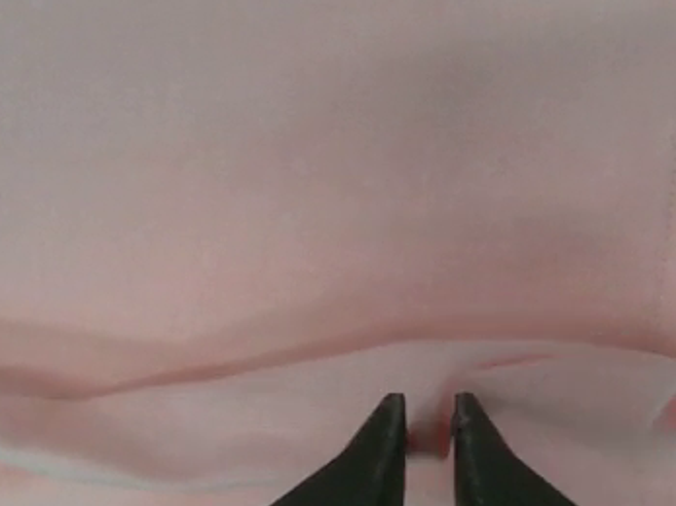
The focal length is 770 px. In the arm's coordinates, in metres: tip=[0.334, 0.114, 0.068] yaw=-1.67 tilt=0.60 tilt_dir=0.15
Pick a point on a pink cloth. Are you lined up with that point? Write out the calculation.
Pink cloth: pixel (215, 143)
Where the gripper would land if lowered straight down: (466, 326)
Offset right in the picture ≈ -0.066 m
Offset up in the picture ≈ 0.046 m
Picture right, in the arm's axes = (cos(yaw), sin(yaw)) = (cos(-1.67), sin(-1.67)) = (-0.099, -0.995)
Picture up, in the arm's axes = (-sin(yaw), cos(yaw)) = (0.995, -0.099)
Move = offset right × picture right + offset up × picture up = -0.066 × (-0.099, -0.995) + 0.046 × (0.995, -0.099) = (0.052, 0.061) m
Goal = tip + move = (0.334, 0.114) + (0.052, 0.061) = (0.386, 0.175) m
Length of the move = √(0.052² + 0.061²) = 0.080 m
Lined up (within 0.02 m)? 0.080 ≥ 0.02, so no
